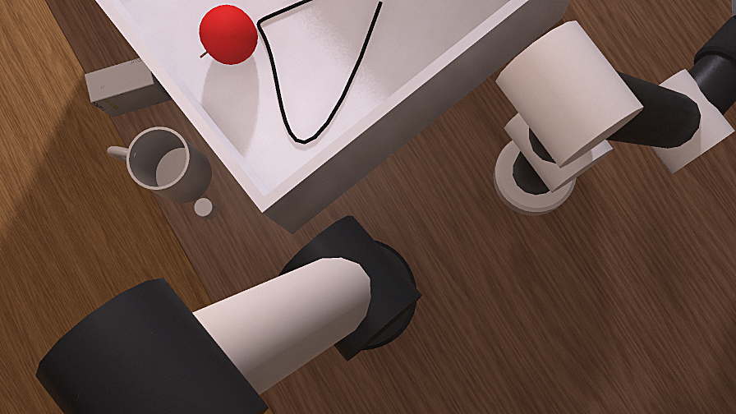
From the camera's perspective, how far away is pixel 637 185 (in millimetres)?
905

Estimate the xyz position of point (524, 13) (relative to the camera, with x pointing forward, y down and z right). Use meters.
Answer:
(0.803, -0.191, 0.155)

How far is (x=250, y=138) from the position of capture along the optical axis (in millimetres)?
944

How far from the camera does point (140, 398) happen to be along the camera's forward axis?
0.435 m

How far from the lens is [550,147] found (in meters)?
0.533

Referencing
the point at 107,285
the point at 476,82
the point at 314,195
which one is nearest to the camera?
the point at 314,195

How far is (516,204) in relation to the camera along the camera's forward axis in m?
0.880

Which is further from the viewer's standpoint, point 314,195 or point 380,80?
point 380,80

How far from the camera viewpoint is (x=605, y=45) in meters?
0.932

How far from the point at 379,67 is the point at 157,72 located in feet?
0.889

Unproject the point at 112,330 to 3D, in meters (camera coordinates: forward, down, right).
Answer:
(0.444, 0.067, -0.139)

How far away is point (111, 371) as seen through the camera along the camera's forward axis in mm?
438

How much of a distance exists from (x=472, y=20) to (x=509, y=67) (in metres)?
0.436

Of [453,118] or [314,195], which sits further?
[453,118]

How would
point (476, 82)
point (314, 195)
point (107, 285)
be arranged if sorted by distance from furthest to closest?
point (107, 285), point (476, 82), point (314, 195)

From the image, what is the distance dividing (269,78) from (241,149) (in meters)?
0.090

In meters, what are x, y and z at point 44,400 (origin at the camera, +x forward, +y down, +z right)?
(1.872, 0.445, -0.744)

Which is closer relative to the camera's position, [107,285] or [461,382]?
[461,382]

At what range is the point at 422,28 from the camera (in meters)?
0.949

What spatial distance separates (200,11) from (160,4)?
5.0cm

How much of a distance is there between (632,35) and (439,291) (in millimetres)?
368

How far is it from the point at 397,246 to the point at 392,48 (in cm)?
23.2

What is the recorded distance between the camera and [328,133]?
93.8cm
